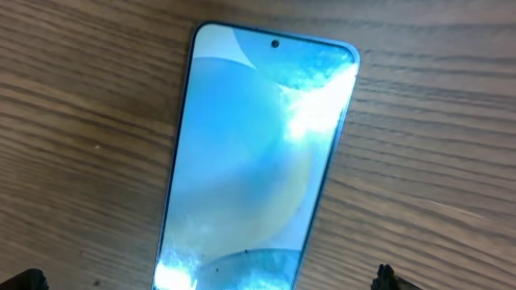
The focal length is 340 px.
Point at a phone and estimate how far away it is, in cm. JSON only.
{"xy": [268, 89], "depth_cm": 15.5}
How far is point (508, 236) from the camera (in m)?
0.172
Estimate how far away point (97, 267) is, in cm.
19.8
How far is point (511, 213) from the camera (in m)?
0.169
